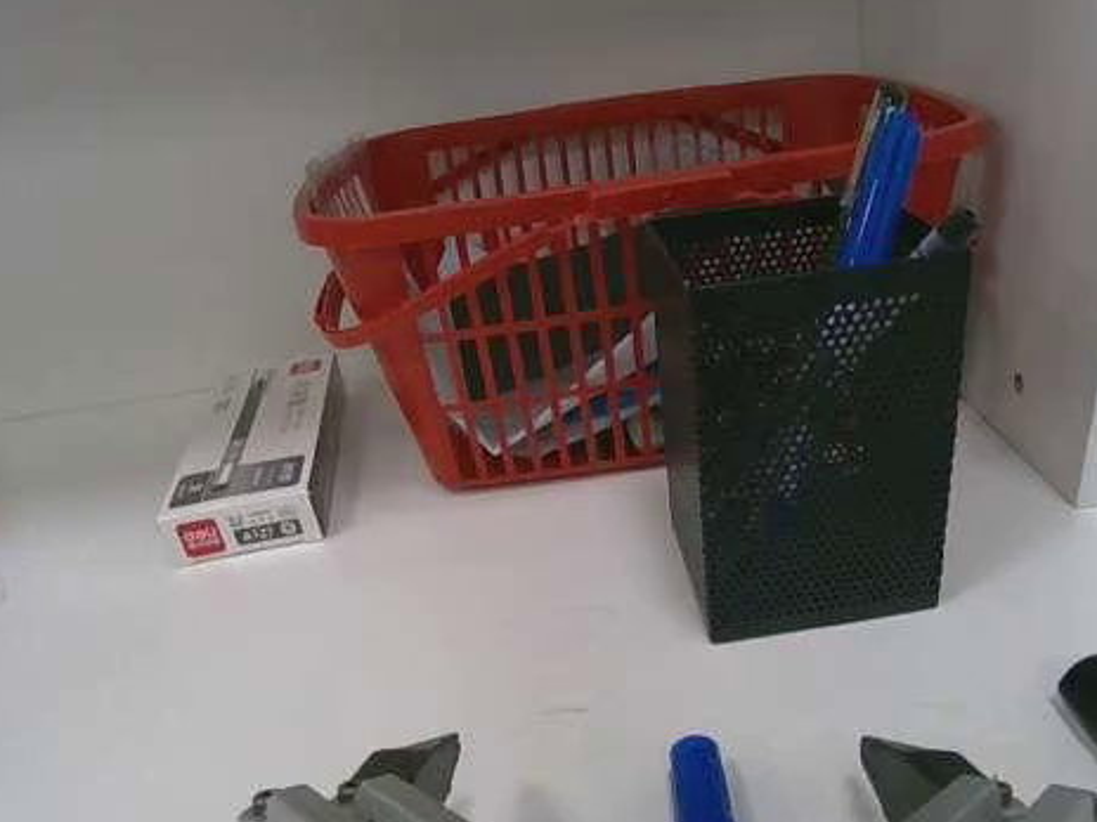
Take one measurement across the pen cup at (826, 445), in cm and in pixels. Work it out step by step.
Actual span ~ 12.9 cm
Edges: (797, 201), (847, 619)
Span in pixels = sqrt((847 - 797)**2 + (619 - 201)**2) = 421 px
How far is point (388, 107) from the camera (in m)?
0.436
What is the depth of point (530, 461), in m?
0.373
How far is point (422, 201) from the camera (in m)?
0.445
